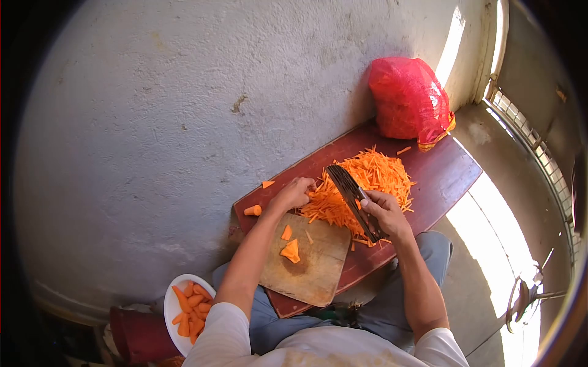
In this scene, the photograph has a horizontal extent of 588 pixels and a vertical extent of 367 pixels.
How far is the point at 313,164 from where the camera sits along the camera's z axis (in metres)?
0.64

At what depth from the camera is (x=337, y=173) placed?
465 mm

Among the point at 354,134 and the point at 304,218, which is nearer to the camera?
the point at 304,218

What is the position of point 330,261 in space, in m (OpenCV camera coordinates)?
(0.080, 0.185, 0.475)

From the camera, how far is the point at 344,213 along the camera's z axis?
49.4cm

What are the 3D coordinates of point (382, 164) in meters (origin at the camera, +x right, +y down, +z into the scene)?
(0.231, -0.081, 0.495)

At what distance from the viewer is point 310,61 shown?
1.323ft

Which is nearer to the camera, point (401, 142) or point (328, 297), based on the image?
point (328, 297)

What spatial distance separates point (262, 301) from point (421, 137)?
2.289ft

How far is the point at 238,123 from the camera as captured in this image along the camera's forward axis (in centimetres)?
45.8

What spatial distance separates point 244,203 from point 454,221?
3.473 feet

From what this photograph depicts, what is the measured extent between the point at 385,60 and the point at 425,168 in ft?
1.24

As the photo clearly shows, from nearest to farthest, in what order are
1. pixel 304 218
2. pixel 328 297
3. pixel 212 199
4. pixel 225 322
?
pixel 225 322, pixel 328 297, pixel 304 218, pixel 212 199

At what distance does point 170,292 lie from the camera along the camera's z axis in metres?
0.54

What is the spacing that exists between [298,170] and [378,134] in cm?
32.5

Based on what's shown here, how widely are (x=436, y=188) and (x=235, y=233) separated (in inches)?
27.37

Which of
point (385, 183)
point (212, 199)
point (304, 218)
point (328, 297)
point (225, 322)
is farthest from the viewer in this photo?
point (212, 199)

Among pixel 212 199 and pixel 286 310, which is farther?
pixel 212 199

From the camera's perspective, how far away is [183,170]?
0.47 metres

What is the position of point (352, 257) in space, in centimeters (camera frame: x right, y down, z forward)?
(14.4, 18.5, 49.3)

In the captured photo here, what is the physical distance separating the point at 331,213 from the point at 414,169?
32.4 centimetres

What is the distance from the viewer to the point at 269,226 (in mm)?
453

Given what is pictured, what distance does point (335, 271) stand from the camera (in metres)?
0.46
